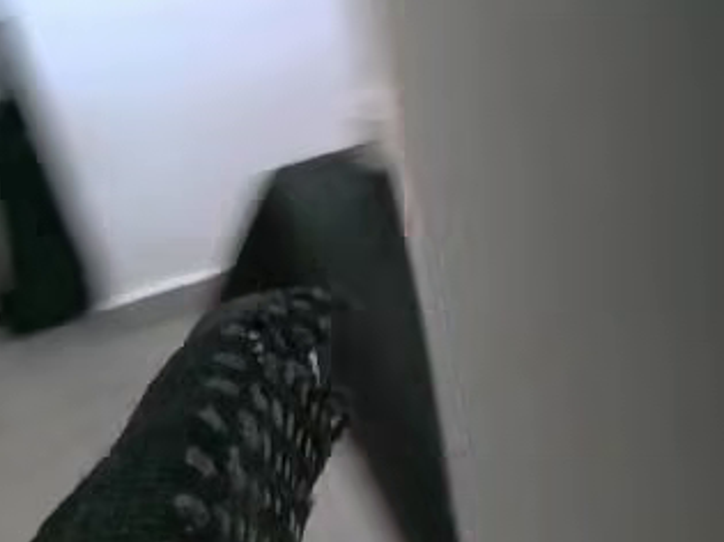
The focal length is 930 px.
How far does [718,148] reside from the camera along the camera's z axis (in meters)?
0.080

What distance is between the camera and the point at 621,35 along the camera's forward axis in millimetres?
82

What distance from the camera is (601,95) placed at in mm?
86

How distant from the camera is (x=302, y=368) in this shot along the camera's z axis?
3.60 inches

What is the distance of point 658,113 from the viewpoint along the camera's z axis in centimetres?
8.2
